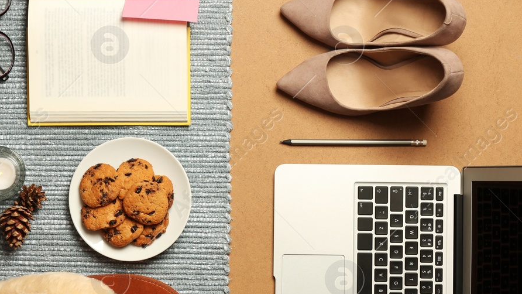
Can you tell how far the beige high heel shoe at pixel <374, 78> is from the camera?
90.8 centimeters

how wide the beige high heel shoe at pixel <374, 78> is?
7.4 centimeters

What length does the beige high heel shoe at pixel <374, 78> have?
23.3 centimeters

